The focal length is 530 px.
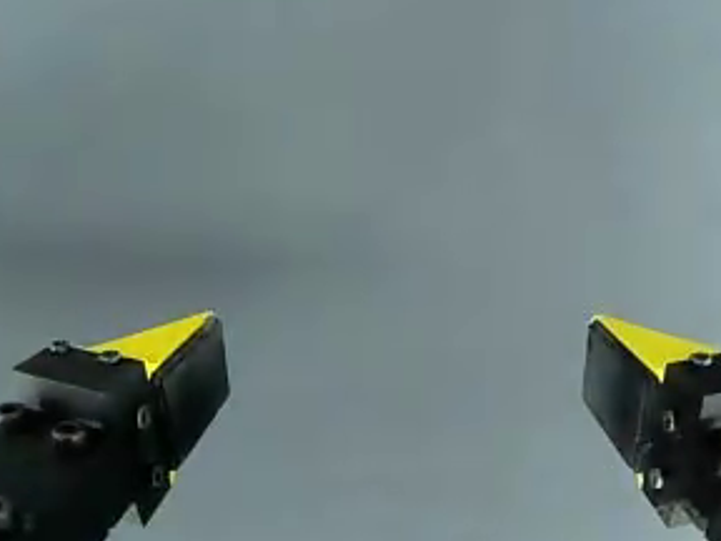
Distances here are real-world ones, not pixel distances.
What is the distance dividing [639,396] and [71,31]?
268mm

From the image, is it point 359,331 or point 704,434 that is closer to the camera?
point 704,434

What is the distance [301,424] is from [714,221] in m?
0.276

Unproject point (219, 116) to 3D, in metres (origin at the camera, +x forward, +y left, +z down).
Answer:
(0.232, 0.066, -0.069)

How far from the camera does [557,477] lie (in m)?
0.286

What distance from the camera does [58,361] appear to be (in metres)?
0.082

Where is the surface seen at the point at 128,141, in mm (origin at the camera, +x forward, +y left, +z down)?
(226, 109, -55)

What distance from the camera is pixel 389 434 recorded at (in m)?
0.264

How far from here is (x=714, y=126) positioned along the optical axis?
0.920 feet

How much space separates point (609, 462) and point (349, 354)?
0.595 feet

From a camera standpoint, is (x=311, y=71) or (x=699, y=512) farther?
(x=311, y=71)

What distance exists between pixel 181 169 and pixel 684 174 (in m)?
0.286

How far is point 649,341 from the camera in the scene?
0.096 m

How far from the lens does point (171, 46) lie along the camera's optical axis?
22.3 cm

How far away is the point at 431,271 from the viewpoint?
0.257 m

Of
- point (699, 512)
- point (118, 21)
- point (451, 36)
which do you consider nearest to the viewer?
point (699, 512)

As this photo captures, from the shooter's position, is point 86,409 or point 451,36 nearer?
point 86,409

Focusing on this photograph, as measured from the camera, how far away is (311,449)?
25.9cm

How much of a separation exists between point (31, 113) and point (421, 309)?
0.215m

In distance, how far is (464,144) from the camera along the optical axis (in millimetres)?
252

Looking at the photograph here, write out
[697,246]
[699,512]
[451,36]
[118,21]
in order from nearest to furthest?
[699,512] → [118,21] → [451,36] → [697,246]

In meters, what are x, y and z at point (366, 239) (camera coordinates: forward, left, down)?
(0.250, -0.003, -0.015)

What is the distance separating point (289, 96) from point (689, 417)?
0.700 ft
